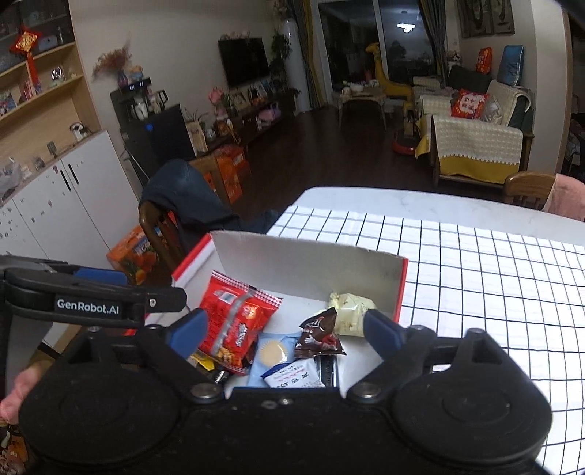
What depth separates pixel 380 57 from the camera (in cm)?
351.8

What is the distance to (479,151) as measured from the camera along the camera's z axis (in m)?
1.44

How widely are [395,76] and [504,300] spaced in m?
4.76

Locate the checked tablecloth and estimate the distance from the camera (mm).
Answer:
(494, 278), 349 mm

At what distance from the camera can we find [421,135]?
2008 mm

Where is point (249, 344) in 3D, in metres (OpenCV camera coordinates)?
(-0.042, 0.109, 0.302)

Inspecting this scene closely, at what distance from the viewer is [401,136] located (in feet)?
8.06

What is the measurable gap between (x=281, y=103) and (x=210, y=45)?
4.980ft

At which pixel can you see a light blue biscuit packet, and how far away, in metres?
[272, 353], 0.311 metres

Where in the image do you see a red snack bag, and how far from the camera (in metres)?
[234, 322], 0.298 metres

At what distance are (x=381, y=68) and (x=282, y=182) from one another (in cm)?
321.7

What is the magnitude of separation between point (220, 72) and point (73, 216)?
8.121ft

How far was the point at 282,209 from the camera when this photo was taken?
196.5 centimetres

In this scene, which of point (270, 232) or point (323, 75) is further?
point (323, 75)

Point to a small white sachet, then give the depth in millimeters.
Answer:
(294,378), 271 millimeters

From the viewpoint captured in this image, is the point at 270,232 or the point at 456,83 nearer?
the point at 270,232

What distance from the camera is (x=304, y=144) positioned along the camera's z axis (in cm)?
292.7

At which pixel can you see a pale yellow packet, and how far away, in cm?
(349,311), 31.2 cm

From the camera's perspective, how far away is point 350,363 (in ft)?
1.02

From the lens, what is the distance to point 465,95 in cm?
174.7

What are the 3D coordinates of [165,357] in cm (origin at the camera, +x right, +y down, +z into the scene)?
(-3.5, 3.1, 6.9)

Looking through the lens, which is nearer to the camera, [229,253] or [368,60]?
[229,253]
